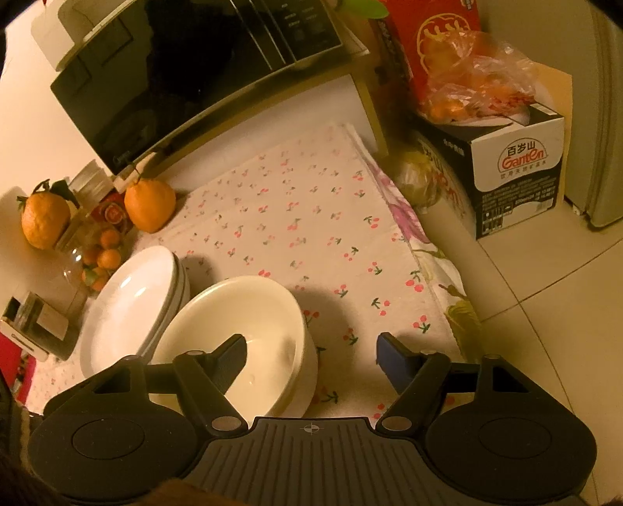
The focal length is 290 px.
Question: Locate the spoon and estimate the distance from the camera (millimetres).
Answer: No spoon in view.

Question: From this vantage point, how far off is the Ganten box?
Answer: Approx. 418 mm.

